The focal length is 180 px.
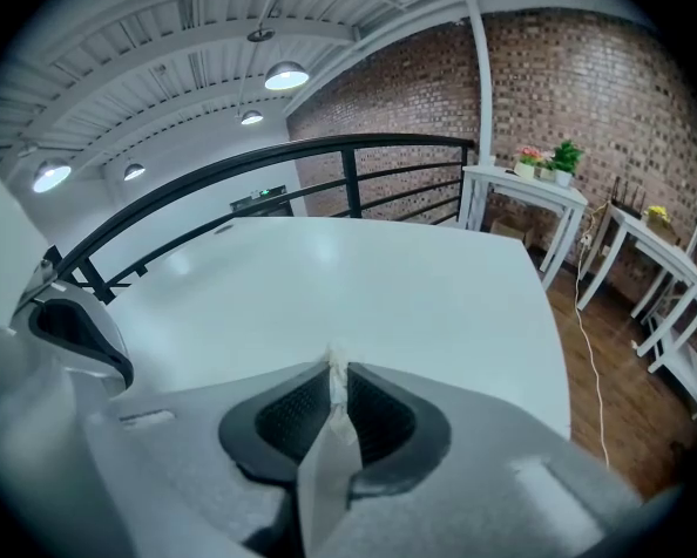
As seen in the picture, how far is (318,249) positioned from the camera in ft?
0.872

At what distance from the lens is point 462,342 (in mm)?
121

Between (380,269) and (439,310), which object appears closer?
(439,310)

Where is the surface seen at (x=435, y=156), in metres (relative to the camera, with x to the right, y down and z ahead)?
(1.062, -1.462, 1.766)

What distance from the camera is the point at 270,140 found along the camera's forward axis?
13.493 ft

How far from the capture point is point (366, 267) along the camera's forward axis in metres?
0.211

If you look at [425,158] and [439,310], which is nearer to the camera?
[439,310]

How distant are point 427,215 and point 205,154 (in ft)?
17.809

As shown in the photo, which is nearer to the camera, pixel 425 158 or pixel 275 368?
pixel 275 368

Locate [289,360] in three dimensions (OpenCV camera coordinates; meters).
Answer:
(-0.046, 0.065, 0.129)

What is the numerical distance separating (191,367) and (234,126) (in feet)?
19.646

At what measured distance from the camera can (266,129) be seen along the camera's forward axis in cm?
389.0

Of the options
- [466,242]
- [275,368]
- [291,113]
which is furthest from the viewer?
[291,113]

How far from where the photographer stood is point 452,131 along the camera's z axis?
1.443 meters

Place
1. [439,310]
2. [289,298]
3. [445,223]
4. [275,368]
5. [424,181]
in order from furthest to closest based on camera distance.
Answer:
[424,181] > [445,223] > [289,298] > [439,310] > [275,368]

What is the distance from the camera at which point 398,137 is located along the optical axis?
887 mm

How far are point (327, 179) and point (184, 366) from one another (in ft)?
14.799

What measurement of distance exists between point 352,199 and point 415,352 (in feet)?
3.198

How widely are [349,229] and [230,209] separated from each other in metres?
5.747

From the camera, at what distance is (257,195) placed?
4.840 meters

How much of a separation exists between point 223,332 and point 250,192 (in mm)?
5964

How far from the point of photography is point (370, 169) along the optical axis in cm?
270.4

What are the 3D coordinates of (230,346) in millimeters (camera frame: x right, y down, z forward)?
(-111, 65, 143)
